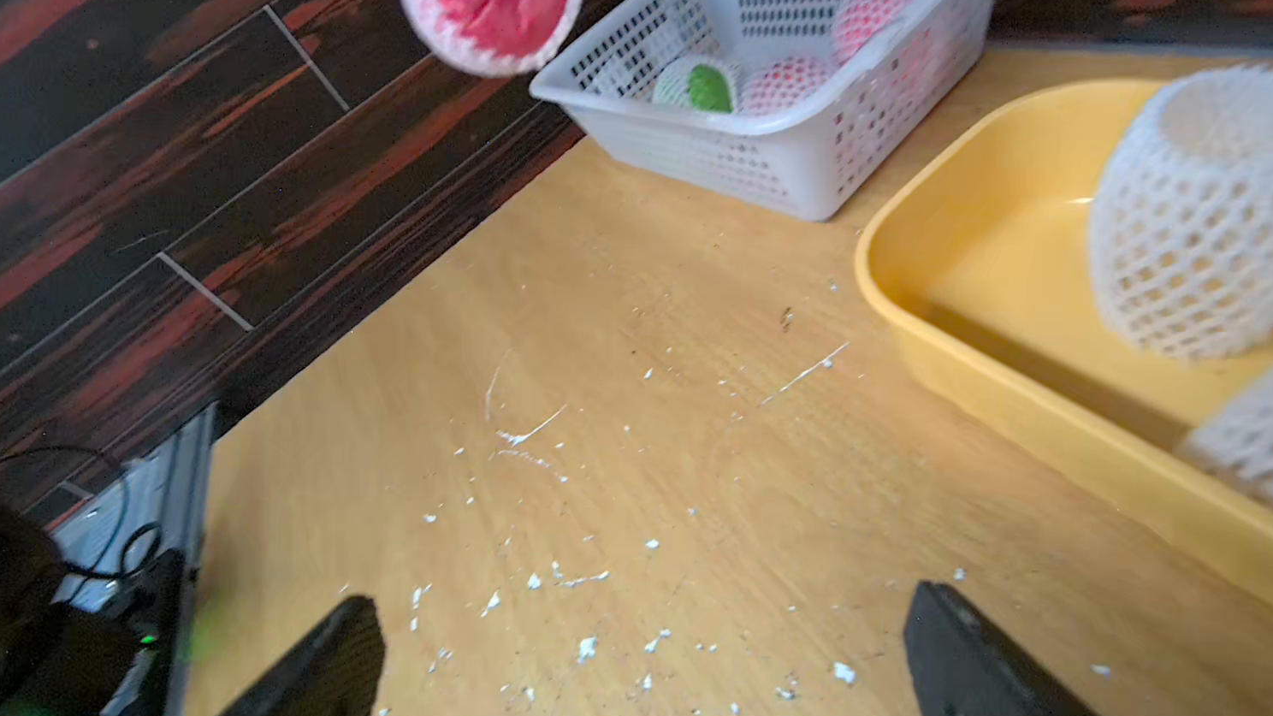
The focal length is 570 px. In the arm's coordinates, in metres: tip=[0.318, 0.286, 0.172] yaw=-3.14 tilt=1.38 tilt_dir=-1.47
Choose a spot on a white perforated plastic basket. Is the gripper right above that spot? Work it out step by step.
White perforated plastic basket: pixel (781, 176)
Spot straight below the gripper: below the picture
Gap right in the picture ≈ 0.049 m
Gap up in the picture ≈ 0.278 m
Picture right, in the arm's axes = (cos(yaw), sin(yaw)) = (cos(-3.14), sin(-3.14)) = (-1.000, -0.002)
Picture up, in the arm's axes = (-sin(yaw), cos(yaw)) = (0.002, -1.000)
Move = gap right * picture right + gap up * picture up = 0.049 * (-1.000, -0.002) + 0.278 * (0.002, -1.000) = (-0.048, -0.278) m
New position = tip + move = (0.318, 0.286) + (-0.048, -0.278) = (0.270, 0.008) m
Length of the move = sqrt((-0.048)^2 + (-0.278)^2) = 0.282 m
Lined up (within 0.02 m)? 0.282 >= 0.02, so no
